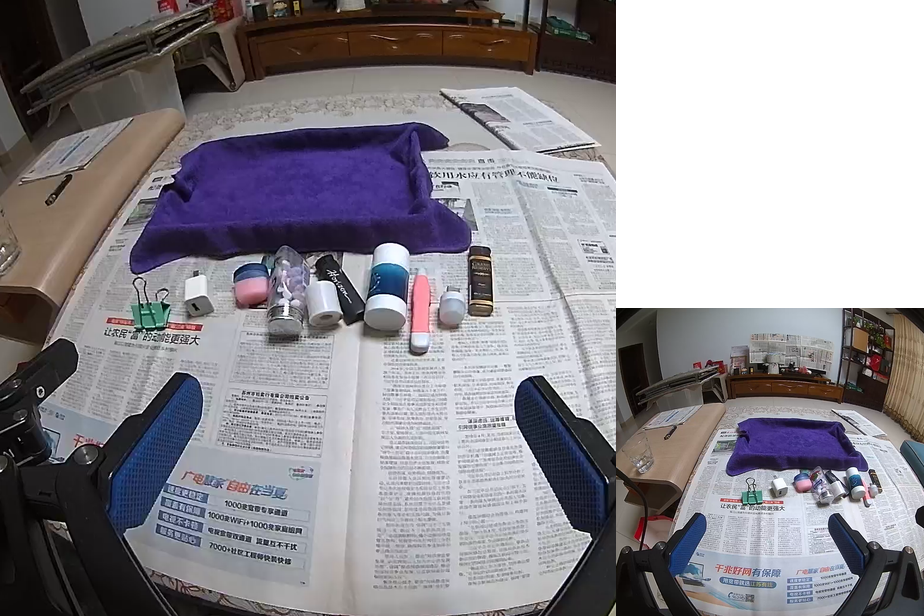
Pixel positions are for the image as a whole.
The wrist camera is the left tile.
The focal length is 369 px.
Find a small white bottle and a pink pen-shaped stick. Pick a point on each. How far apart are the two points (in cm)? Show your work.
Small white bottle: at (452, 305), depth: about 30.8 cm
Pink pen-shaped stick: at (420, 310), depth: about 31.7 cm
Gap in the image plane: about 2.7 cm
Depth gap = 31.7 - 30.8 = 0.9 cm
Straight-line distance = sqrt(gap in the image plane^2 + depth gap^2) = sqrt(2.7^2 + 0.9^2) = 2.8 cm
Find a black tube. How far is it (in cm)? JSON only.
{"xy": [342, 290], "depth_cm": 33.9}
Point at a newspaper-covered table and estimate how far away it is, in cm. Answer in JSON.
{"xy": [561, 283], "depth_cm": 33.2}
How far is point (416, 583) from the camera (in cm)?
18.0
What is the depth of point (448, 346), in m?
0.304
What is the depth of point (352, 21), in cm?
181.3
